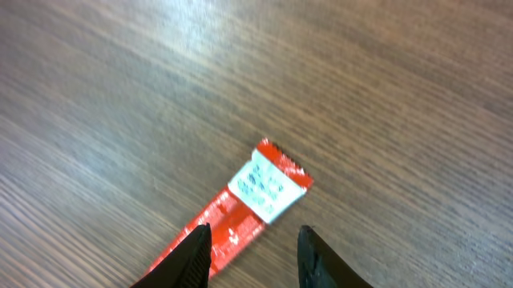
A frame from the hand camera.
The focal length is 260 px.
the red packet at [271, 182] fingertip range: 41 mm
